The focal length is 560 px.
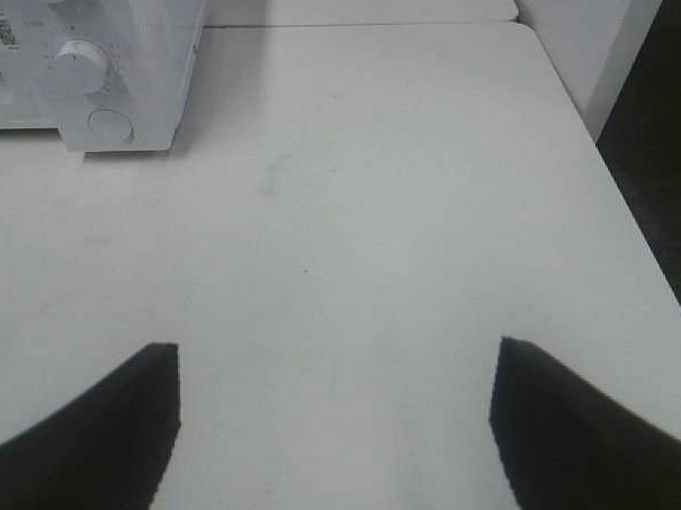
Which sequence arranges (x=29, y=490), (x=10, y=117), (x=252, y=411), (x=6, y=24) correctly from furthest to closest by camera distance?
(x=10, y=117) > (x=6, y=24) > (x=252, y=411) > (x=29, y=490)

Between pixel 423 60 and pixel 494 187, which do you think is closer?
pixel 494 187

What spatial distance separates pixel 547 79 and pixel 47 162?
518mm

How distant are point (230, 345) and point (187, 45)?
0.334 m

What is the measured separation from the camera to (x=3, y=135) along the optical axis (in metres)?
0.543

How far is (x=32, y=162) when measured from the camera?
52.1 centimetres

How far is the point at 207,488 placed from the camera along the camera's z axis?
0.343 metres

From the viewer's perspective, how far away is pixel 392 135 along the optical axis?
551mm

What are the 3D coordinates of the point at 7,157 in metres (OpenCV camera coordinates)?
(-0.311, -0.092, 0.525)

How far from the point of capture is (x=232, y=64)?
62.4 cm

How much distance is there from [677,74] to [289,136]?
1.752 metres

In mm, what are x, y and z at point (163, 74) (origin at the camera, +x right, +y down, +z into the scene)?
(-153, -156, 483)

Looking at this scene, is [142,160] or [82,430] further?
[142,160]

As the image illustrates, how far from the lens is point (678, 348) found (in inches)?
15.99

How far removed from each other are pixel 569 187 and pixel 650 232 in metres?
1.021

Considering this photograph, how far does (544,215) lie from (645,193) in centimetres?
115.7

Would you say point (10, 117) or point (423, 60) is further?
point (423, 60)

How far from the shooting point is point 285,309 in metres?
0.423

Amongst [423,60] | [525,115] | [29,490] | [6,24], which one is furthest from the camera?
[423,60]

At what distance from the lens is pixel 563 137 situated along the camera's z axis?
552mm

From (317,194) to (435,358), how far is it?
18.3cm

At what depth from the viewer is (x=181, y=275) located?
44.2cm

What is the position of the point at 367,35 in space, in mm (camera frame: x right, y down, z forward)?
(32, -262, 665)
